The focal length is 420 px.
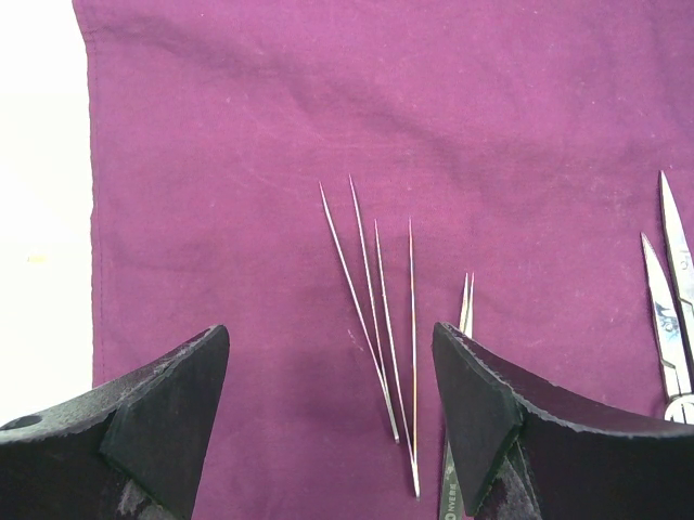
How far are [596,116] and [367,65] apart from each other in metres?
0.122

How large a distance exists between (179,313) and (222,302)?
2.2 cm

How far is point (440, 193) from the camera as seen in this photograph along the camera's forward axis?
0.214 meters

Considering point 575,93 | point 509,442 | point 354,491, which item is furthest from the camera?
point 575,93

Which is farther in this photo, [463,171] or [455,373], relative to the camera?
[463,171]

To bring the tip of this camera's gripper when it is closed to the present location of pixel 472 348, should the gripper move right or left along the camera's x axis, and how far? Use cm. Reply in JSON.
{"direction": "right", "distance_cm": 4.1}

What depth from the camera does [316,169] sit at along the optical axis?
0.714 ft

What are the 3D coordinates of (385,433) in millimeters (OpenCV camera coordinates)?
(15, 80, 199)

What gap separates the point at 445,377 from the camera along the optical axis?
131 mm

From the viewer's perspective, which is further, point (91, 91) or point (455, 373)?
point (91, 91)

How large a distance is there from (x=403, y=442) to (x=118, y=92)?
9.23 inches

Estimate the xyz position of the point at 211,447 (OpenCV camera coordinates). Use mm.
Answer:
(-68, 88, 200)

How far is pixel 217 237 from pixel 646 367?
219 mm

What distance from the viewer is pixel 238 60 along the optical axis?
22.5 cm

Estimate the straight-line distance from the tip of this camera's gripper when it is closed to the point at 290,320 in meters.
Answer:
0.064

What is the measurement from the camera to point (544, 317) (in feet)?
0.672

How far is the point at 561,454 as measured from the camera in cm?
6.2

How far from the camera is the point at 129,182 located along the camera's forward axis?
220 mm

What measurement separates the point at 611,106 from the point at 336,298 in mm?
173

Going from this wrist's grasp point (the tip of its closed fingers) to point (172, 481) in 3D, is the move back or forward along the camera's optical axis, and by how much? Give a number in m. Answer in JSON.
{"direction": "back", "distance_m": 0.049}

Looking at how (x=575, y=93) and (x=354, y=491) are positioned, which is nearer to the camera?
(x=354, y=491)

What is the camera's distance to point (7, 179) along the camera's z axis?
22.6cm

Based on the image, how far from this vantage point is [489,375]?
96 mm

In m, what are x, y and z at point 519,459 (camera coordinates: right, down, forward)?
(0.030, 0.036, 0.077)

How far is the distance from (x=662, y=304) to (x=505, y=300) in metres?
0.075

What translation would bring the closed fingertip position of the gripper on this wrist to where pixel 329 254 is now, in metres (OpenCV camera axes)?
(-0.004, -0.029, 0.063)

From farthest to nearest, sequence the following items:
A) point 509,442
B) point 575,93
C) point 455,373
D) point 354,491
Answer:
point 575,93
point 354,491
point 455,373
point 509,442
